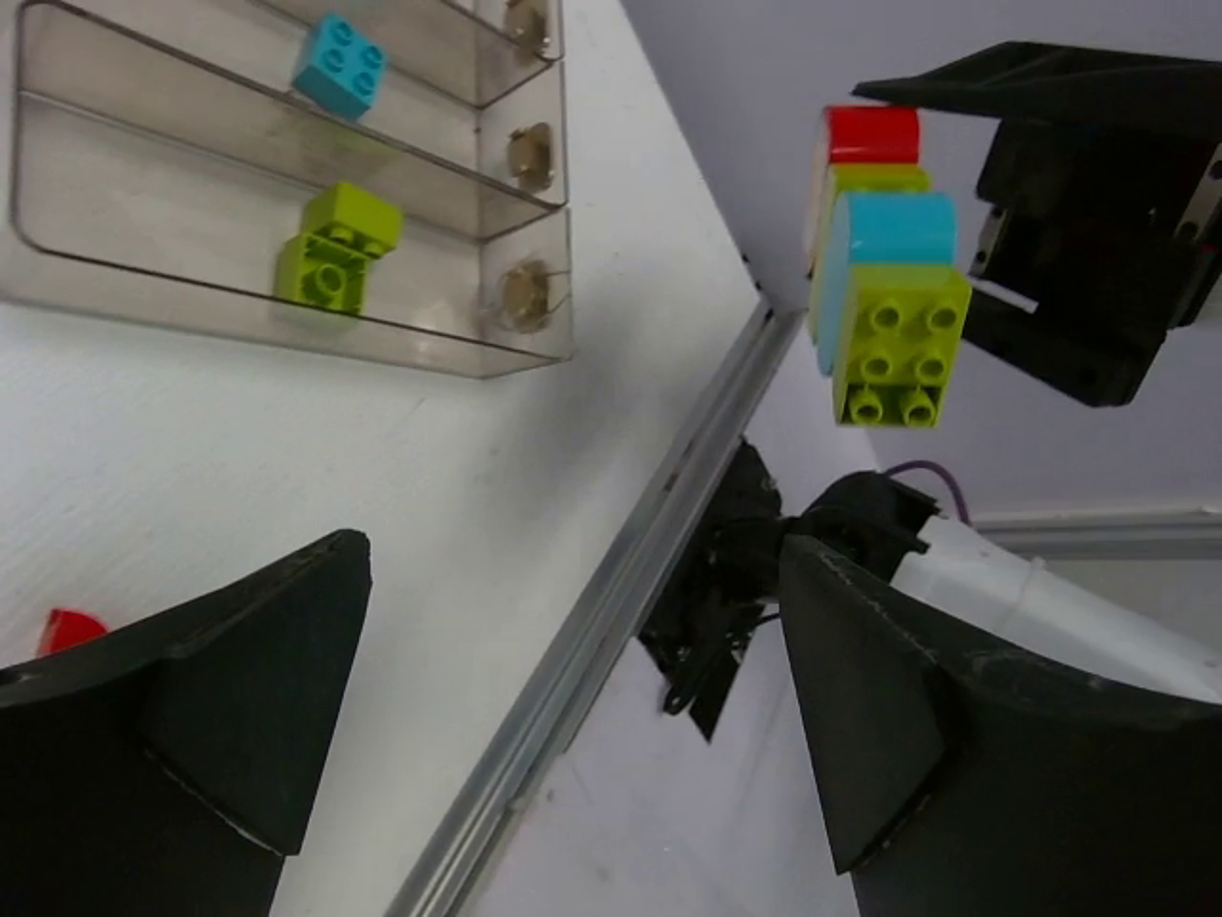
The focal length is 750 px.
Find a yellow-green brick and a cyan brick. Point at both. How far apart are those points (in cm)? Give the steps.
Yellow-green brick: pixel (338, 245), depth ≈ 32.5 cm
Cyan brick: pixel (346, 62), depth ≈ 33.9 cm
Gap in the image plane ≈ 8.8 cm
Depth gap = 33.9 − 32.5 = 1.4 cm
Distance = √(gap in the image plane² + depth gap²) = √(8.8² + 1.4²) = 8.9 cm
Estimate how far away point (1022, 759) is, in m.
0.063
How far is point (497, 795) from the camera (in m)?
0.393
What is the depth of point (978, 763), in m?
0.071
